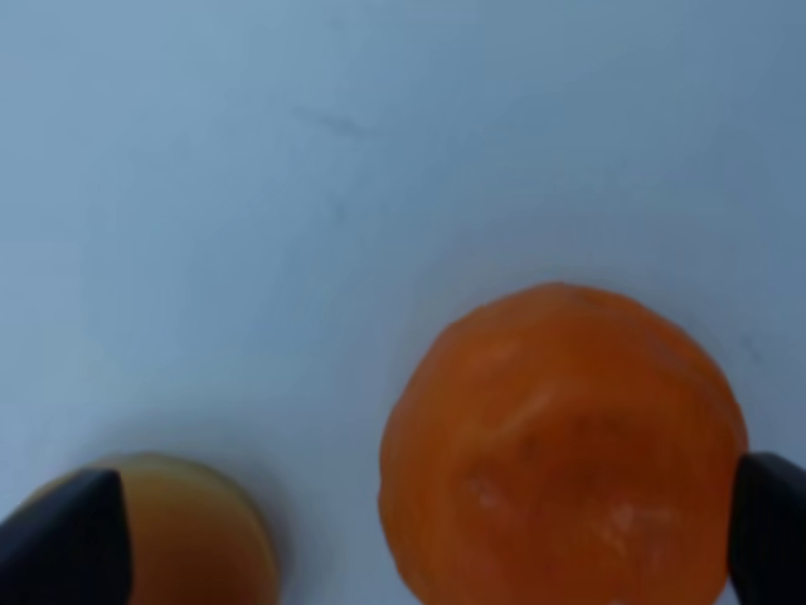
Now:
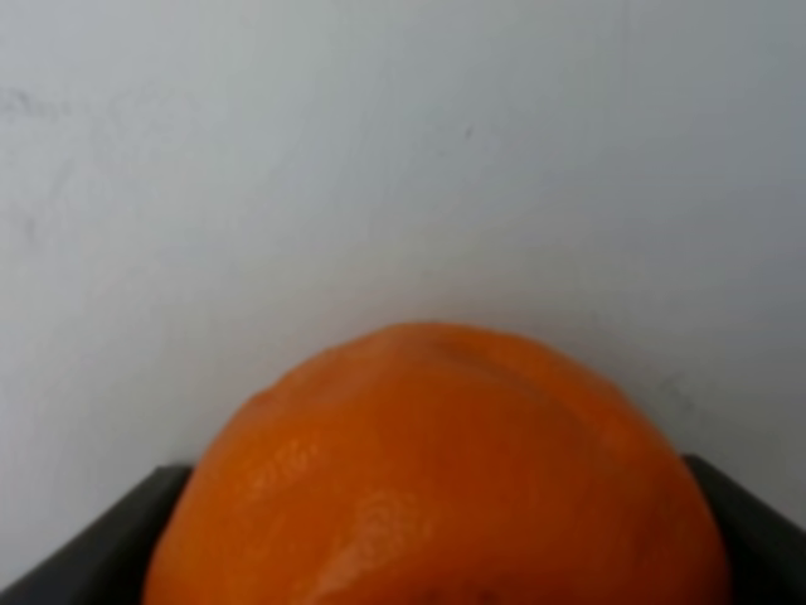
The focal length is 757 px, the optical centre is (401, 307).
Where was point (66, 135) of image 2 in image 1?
[367, 147]
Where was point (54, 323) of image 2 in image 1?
[341, 267]
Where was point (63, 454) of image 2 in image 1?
[333, 354]
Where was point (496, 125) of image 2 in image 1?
[639, 151]
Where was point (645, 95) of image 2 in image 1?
[738, 136]
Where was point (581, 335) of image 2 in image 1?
[682, 295]
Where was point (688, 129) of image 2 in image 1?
[765, 160]
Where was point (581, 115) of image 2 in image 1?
[695, 147]
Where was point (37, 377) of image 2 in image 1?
[324, 302]
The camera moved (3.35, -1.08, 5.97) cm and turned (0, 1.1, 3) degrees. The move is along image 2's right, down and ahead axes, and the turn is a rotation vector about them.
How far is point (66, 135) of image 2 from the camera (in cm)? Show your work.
Match in image 1: (367, 147)
Lens distortion: small
Without the rotation = (367, 147) rotated by (0, -1.1, -3) degrees = (344, 149)
Shift in x = 344 - 66 = 278 px
Pixels from centre = 344 - 401 = -57 px
Depth = (focal length * move right - pixels from centre * move ahead) / shift = (757 * 3.35 - (-57) * 5.97) / 278 = (2535.95 - (-340.29)) / 278 = 2876.24 / 278 = 10.3 cm
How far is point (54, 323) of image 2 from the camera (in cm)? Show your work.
Match in image 1: (341, 267)
Lens distortion: small
Without the rotation = (341, 267) rotated by (0, -1.1, -3) degrees = (324, 271)
Shift in x = 324 - 54 = 270 px
Pixels from centre = 324 - 401 = -77 px
Depth = (focal length * move right - pixels from centre * move ahead) / shift = (757 * 3.35 - (-77) * 5.97) / 270 = (2535.95 - (-459.69)) / 270 = 2995.64 / 270 = 11.1 cm
